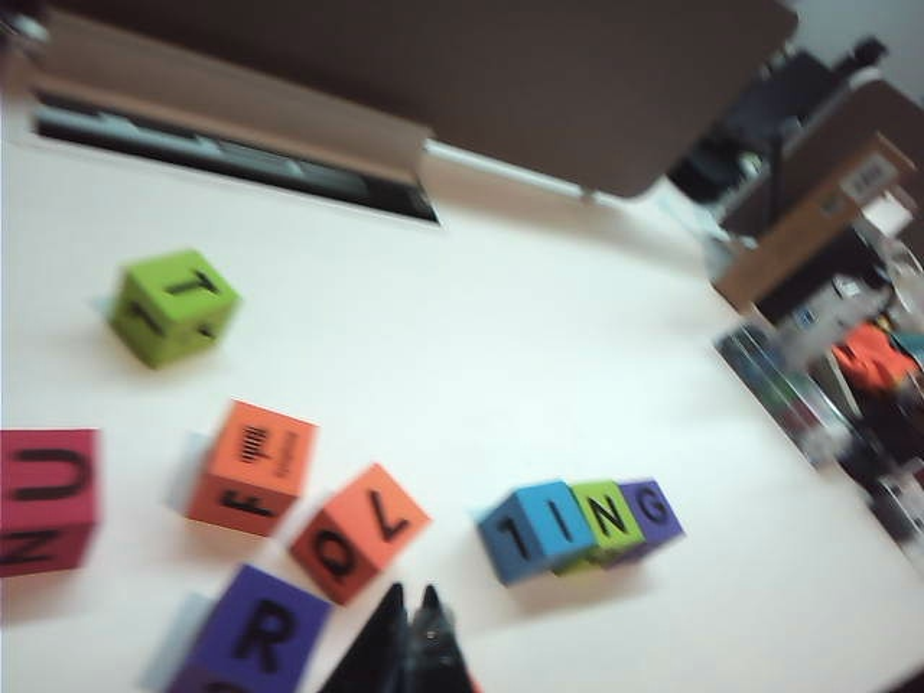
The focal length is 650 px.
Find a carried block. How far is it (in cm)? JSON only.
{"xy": [49, 465], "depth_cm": 30.3}
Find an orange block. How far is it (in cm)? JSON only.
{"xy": [257, 461], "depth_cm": 36.1}
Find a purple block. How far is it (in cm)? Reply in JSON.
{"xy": [257, 635], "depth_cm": 30.2}
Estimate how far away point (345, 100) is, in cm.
67.5
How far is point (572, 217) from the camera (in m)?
0.921
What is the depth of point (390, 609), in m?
0.090
